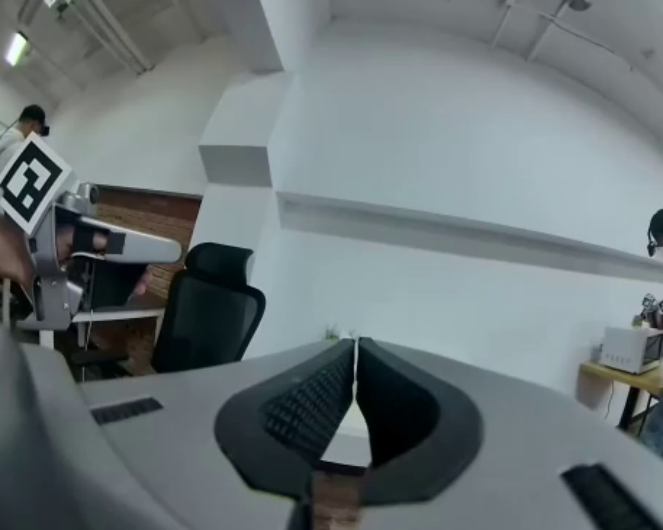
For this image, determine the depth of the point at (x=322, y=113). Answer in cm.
108.1 centimetres.
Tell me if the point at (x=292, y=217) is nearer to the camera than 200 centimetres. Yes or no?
Yes.
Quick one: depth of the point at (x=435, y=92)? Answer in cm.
100.2 centimetres.
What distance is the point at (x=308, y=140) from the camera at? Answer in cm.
107.1 centimetres.
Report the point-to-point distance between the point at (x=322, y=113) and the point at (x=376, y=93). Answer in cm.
35.7 centimetres.
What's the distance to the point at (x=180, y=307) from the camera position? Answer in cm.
91.5 centimetres.
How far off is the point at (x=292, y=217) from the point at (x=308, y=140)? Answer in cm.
43.3 centimetres.
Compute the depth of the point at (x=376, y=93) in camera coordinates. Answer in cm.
105.2 centimetres.
